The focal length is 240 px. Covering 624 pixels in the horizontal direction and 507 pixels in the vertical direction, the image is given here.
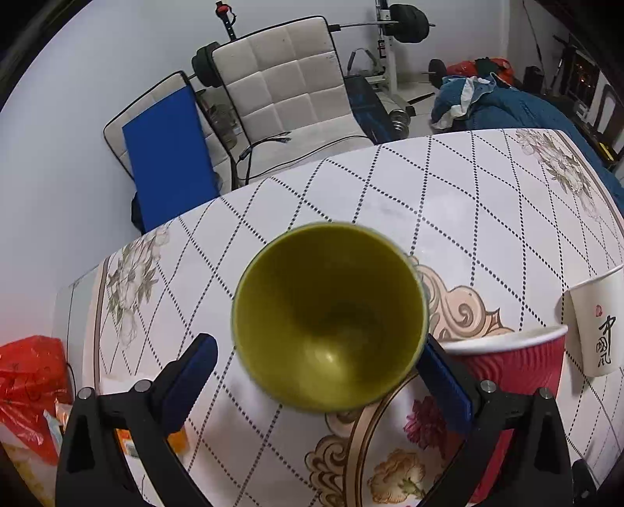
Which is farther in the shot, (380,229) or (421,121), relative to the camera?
(421,121)

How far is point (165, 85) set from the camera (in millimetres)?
503

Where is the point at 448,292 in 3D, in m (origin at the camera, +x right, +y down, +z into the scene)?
(0.105, 0.021, 0.165)

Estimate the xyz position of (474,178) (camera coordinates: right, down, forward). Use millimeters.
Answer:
(170, -92, 200)

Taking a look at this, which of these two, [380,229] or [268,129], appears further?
[268,129]

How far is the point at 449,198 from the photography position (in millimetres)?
197

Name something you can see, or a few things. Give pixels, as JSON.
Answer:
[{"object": "green cup", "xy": [330, 316]}]

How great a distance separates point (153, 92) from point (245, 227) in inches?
29.98

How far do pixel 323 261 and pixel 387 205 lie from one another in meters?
0.134

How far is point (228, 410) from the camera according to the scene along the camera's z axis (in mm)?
164

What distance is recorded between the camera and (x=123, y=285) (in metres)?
0.253

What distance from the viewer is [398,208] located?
0.205 meters

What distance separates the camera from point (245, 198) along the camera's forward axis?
0.823ft

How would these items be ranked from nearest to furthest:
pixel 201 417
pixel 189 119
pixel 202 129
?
pixel 201 417, pixel 189 119, pixel 202 129

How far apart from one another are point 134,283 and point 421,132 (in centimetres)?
157.0

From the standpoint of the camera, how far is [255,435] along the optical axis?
15.1cm

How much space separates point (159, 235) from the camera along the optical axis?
26.7cm

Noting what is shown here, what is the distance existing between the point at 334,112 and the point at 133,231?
864 millimetres
